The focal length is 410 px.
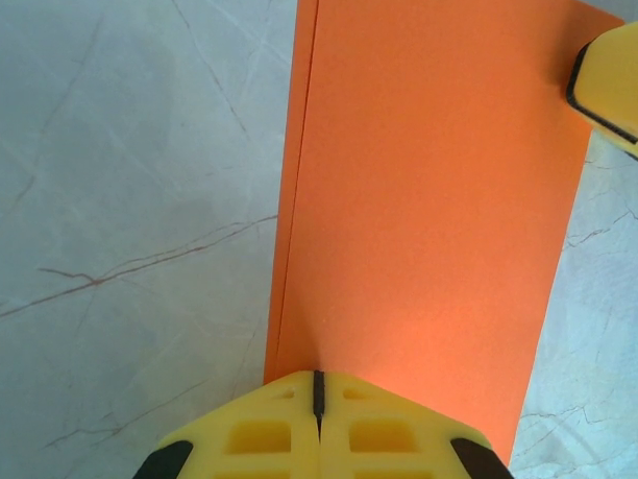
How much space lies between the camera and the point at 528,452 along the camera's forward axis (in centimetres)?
16.0

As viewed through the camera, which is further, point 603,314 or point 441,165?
point 603,314

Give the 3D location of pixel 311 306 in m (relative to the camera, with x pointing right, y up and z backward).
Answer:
(-0.002, -0.014, -0.086)

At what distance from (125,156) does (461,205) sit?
0.248 feet

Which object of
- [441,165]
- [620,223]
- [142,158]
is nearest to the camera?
[142,158]

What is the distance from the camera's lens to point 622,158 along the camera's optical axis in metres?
0.134

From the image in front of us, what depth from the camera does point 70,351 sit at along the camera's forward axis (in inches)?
2.58

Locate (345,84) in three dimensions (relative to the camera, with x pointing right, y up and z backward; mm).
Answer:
(5, 29, -76)

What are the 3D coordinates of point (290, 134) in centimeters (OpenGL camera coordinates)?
(-0.5, 1.9, -7.4)

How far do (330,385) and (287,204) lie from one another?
37 millimetres

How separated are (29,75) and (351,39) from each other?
51mm

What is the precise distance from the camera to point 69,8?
54mm

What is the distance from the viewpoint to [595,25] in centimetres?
10.7

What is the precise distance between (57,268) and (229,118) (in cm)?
3.6

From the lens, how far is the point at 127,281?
0.067m

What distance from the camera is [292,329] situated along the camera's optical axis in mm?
86

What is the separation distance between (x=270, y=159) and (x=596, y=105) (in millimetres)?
76

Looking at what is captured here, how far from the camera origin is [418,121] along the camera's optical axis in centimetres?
8.7

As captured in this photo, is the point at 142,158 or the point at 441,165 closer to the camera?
the point at 142,158

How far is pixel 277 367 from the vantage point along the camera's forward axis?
0.286ft

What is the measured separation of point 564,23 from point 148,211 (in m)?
0.107

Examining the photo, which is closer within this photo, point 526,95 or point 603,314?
point 526,95

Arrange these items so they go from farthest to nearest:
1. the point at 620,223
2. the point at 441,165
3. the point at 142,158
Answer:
1. the point at 620,223
2. the point at 441,165
3. the point at 142,158
